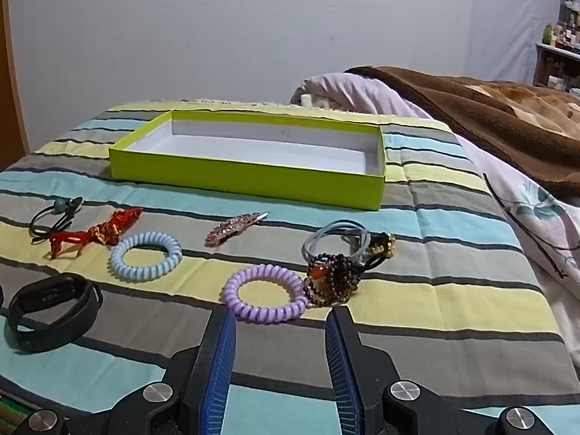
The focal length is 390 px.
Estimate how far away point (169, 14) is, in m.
1.235
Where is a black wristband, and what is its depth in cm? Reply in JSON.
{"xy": [51, 291], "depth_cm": 22.2}
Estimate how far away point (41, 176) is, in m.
0.387
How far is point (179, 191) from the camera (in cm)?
36.1
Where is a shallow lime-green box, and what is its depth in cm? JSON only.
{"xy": [264, 141], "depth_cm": 47.5}
